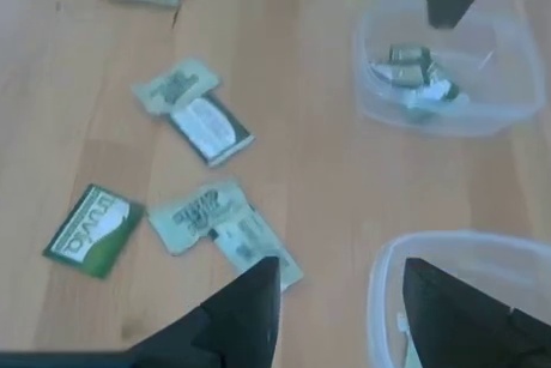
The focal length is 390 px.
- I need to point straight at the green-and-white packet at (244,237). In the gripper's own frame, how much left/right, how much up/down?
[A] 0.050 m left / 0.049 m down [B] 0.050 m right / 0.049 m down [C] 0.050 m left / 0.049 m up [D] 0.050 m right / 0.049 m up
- A
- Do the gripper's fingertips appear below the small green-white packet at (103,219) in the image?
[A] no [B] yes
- B
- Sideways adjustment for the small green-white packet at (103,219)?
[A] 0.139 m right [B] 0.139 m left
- B
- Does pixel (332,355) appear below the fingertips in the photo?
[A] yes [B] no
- A
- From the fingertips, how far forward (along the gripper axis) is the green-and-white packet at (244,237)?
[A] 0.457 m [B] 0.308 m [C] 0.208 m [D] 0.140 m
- D
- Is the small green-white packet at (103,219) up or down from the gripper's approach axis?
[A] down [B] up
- A
